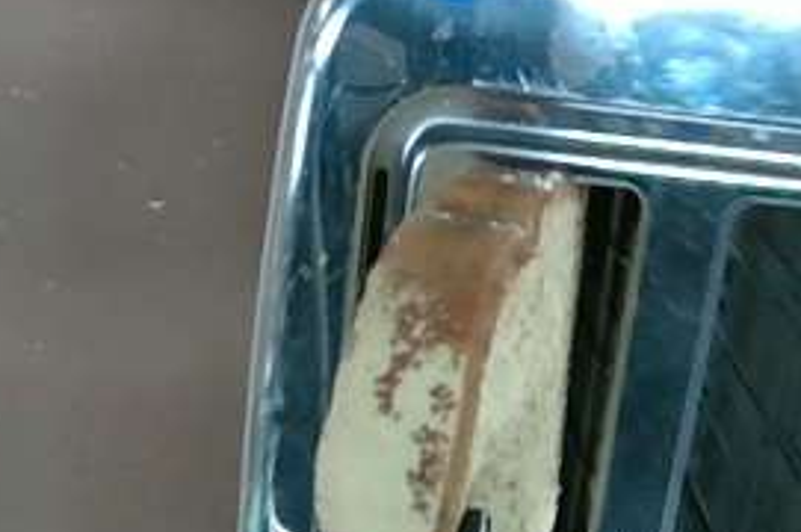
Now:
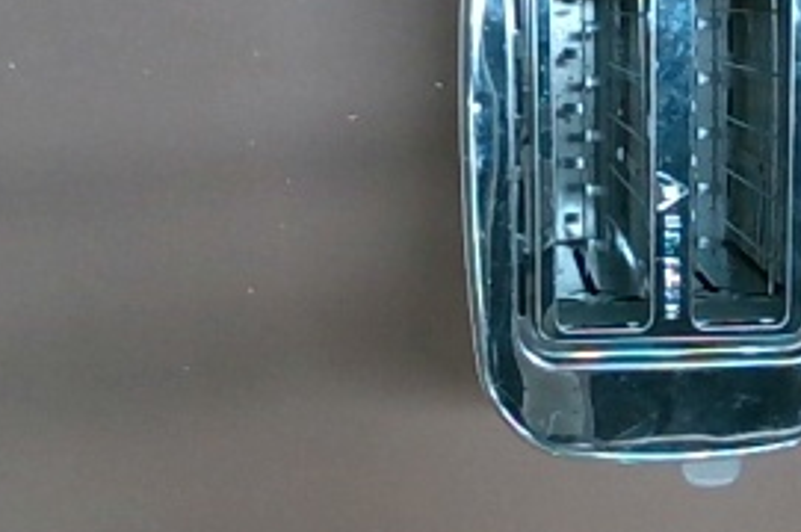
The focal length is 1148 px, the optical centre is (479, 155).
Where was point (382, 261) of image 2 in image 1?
[182, 415]
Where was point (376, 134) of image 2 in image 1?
[190, 235]
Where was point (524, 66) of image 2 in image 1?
hidden
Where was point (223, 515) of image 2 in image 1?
out of view
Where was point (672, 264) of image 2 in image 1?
out of view
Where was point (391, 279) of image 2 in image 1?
[193, 440]
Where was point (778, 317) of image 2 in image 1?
out of view
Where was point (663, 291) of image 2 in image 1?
out of view
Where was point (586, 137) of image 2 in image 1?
hidden
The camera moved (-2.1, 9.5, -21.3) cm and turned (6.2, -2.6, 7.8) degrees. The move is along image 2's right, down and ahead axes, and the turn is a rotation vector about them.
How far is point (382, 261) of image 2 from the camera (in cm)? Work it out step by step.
Match in image 1: (182, 415)
Lens distortion: small
With the camera's turn undone = (182, 415) rotated by (-6.2, 2.6, -7.8) degrees = (275, 581)
Parallax in y = 581 - 261 = 320 px
Pixels from centre = 581 - 155 = 426 px
Depth = (focal length * move down - pixels from centre * move ahead) / parallax = (1148 * 9.5 - 426 * (-21.3)) / 320 = (10906 - (-9073.8)) / 320 = 19979.8 / 320 = 62.4 cm
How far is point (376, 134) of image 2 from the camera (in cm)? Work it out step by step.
Match in image 1: (190, 235)
Lens distortion: small
With the camera's turn undone = (190, 235) rotated by (-6.2, 2.6, -7.8) degrees = (263, 395)
Parallax in y = 395 - 134 = 261 px
Pixels from centre = 395 - 155 = 240 px
Depth = (focal length * move down - pixels from centre * move ahead) / parallax = (1148 * 9.5 - 240 * (-21.3)) / 261 = (10906 - (-5112)) / 261 = 16018 / 261 = 61.4 cm
